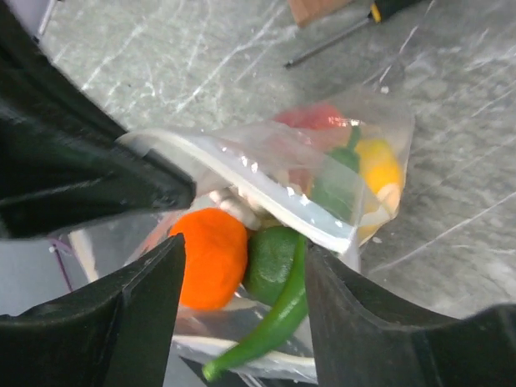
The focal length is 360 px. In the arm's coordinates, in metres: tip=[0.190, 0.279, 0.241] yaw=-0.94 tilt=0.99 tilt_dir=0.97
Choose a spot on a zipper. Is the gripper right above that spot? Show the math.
Zipper: at (273, 205)
Spot straight below the gripper: (359, 226)
Error right in the picture: about 0.015 m (as if seen from straight overhead; perspective puts the point's pixel left of the landing spot)
Error up in the picture: about 0.017 m
Picture right, in the arm's axes = (cos(yaw), sin(yaw)) = (cos(-0.94), sin(-0.94)) = (0.590, -0.808)
Picture up, in the arm's axes = (-sin(yaw), cos(yaw)) = (0.808, 0.590)
Move = error right * picture right + error up * picture up = 0.015 * (0.590, -0.808) + 0.017 * (0.808, 0.590) = (0.023, -0.002) m
Target = tip + move = (0.190, 0.279) + (0.023, -0.002) = (0.213, 0.277) m
Distance to move = sqrt(0.023^2 + (-0.002)^2) = 0.023 m
Lined up (within 0.02 m)? 0.023 >= 0.02, so no
